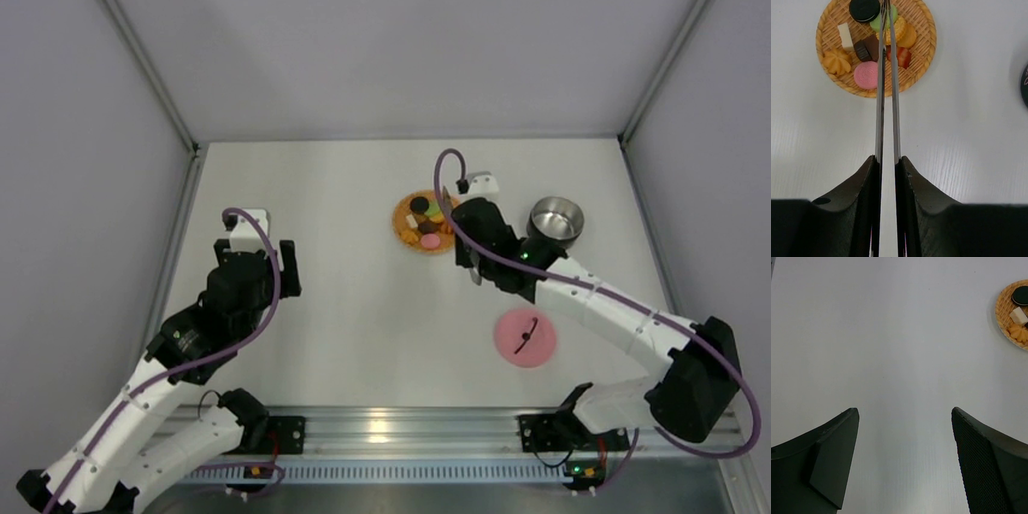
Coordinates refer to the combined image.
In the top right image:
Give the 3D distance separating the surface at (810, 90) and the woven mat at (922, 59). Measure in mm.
177
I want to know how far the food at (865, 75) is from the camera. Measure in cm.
30.1
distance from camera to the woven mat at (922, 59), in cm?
30.8
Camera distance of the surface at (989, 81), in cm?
32.6
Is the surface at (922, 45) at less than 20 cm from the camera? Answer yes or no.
no
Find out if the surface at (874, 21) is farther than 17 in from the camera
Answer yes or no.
no
